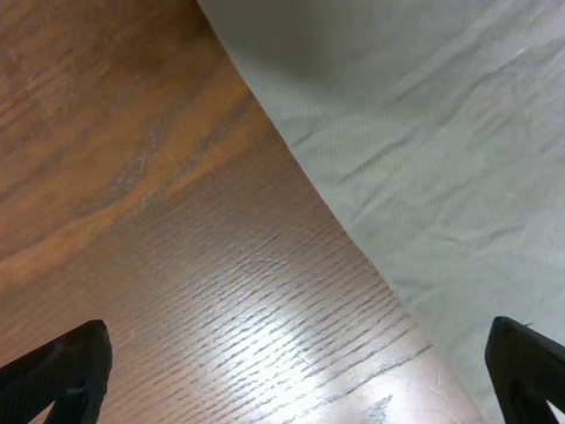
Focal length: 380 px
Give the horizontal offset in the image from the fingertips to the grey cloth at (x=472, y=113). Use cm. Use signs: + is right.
+8.8
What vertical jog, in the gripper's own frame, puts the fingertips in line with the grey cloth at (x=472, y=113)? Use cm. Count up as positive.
+3.6
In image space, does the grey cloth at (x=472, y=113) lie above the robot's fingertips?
Yes
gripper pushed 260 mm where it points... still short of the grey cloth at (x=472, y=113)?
No
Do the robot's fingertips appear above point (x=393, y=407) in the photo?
Yes
